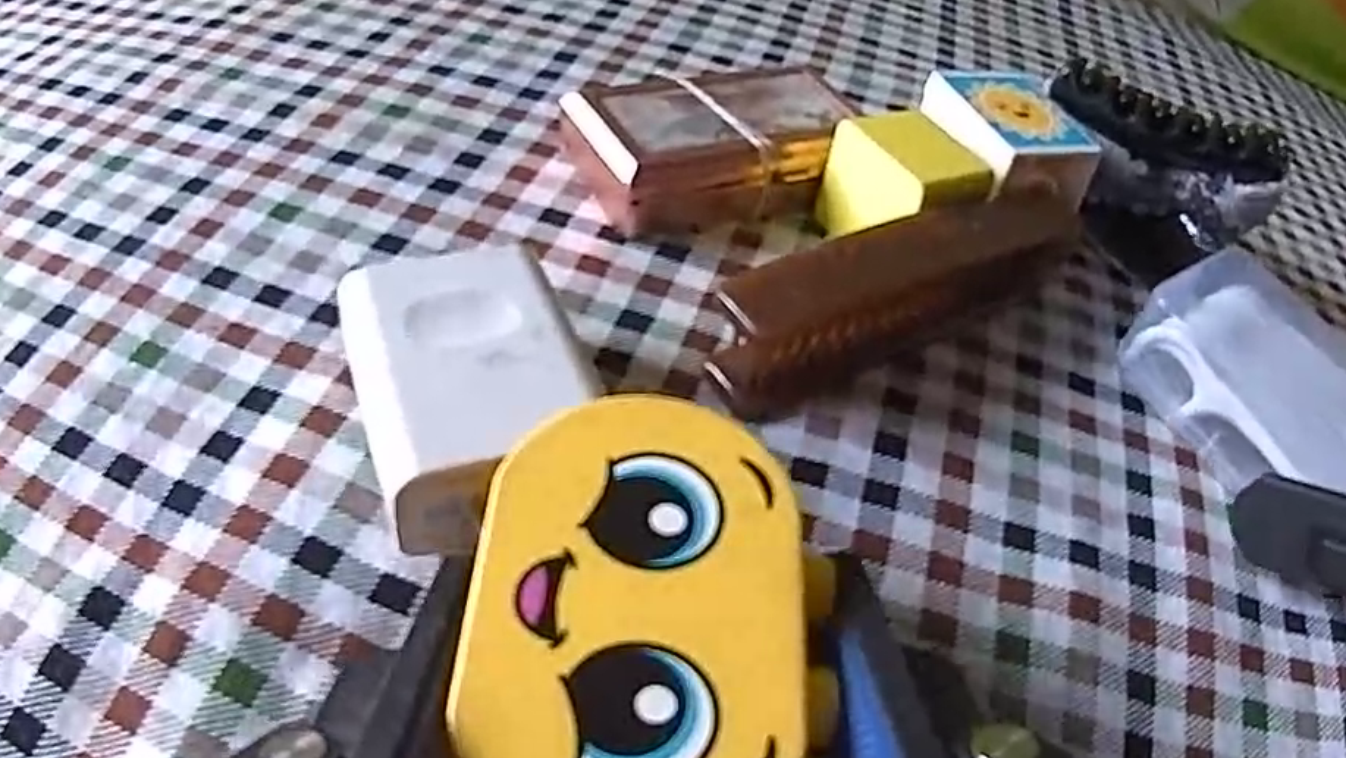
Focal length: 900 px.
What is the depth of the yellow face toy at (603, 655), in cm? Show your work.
Physical span ≈ 3.8 cm
Edges: (457, 655), (806, 655)
Span in pixels = 806 - 457 = 349 px
Depth = focal length · physical span / span in pixels = 900 · 3.8 / 349 = 9.8 cm
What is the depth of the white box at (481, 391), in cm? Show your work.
Physical span ≈ 3.6 cm
Edges: (363, 421), (591, 364)
Span in pixels = √((591 - 363)² + (421 - 364)²) = 235 px
Depth = focal length · physical span / span in pixels = 900 · 3.6 / 235 = 13.8 cm
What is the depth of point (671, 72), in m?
0.255
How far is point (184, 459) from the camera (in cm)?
14.0
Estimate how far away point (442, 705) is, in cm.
8.9
